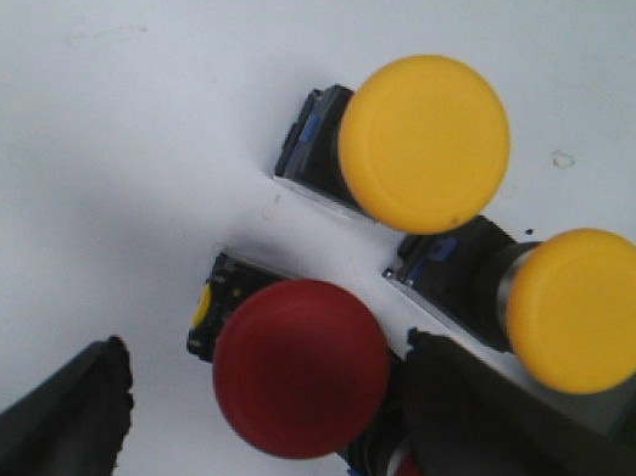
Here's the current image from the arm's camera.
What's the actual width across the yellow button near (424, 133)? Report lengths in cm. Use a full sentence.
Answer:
For the yellow button near (424, 133), the width is 3.8cm.
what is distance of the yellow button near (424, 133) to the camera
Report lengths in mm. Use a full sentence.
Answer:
From the viewpoint of this photo, the yellow button near (424, 133) is 128mm away.
